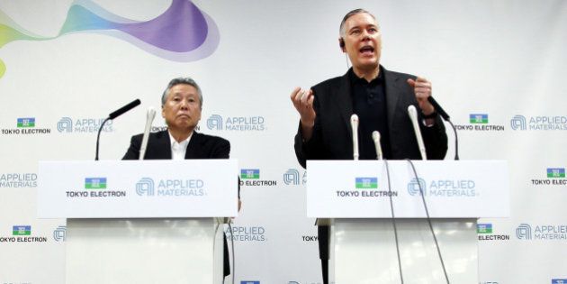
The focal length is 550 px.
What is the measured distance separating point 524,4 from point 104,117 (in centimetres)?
317

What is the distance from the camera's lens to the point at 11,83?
4082mm

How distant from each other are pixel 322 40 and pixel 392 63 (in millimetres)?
538

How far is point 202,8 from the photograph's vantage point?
13.5ft

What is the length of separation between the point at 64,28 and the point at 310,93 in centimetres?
258

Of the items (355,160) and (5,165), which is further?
(5,165)

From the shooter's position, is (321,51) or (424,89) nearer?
(424,89)

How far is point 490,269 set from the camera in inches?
147

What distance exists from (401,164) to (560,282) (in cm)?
244

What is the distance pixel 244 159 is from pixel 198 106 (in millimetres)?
825

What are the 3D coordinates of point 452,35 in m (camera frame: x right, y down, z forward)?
(1.23, -0.77, 4.00)

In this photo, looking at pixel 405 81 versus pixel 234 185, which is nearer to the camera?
pixel 234 185

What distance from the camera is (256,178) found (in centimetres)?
388

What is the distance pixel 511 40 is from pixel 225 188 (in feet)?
9.47

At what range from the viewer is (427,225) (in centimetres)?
197

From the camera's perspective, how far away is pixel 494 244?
12.3 feet

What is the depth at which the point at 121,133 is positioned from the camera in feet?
13.1

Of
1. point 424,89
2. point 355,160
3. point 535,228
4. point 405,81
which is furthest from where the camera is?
point 535,228

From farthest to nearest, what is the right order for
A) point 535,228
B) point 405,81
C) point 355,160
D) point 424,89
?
1. point 535,228
2. point 405,81
3. point 424,89
4. point 355,160

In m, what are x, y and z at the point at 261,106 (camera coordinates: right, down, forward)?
(-0.16, -0.25, 3.96)

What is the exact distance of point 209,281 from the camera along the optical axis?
197 cm

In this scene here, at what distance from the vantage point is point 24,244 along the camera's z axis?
3.88 metres

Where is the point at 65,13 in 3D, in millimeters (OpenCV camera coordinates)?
(-1650, -966, 4152)
